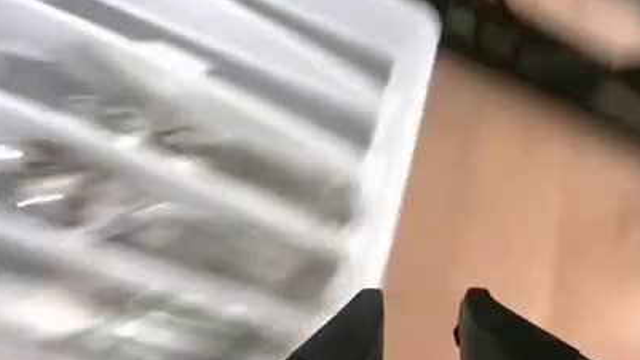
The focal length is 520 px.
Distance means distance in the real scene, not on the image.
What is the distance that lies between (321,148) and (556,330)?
222 millimetres

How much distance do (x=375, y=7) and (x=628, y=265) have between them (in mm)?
296

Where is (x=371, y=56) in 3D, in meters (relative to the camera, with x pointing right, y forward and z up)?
(0.041, 0.406, 0.095)

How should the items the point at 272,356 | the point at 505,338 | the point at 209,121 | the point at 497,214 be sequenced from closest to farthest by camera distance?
the point at 505,338 < the point at 272,356 < the point at 209,121 < the point at 497,214

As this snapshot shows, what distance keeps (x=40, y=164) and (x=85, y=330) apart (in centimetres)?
8.9

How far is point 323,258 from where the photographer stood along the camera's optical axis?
0.322m

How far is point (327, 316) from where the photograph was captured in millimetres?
310

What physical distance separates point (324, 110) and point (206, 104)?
8.4 centimetres

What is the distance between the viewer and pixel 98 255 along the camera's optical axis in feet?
0.911

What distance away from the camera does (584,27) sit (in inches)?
20.03

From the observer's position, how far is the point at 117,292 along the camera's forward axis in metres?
0.278

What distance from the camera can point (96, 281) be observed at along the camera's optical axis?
277 mm

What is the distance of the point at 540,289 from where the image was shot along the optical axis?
375 mm

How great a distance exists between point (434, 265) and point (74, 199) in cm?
22.9

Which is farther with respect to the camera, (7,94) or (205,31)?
(205,31)

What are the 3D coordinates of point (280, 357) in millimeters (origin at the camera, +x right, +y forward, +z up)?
(-22, 287, -100)

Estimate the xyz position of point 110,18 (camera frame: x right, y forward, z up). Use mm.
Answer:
(-132, 356, 102)

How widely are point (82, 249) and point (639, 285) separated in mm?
412

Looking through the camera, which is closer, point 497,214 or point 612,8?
point 497,214

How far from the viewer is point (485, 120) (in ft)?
1.406

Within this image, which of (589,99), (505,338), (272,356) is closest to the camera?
(505,338)

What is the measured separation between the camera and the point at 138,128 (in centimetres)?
32.1

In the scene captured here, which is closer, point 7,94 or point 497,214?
point 7,94
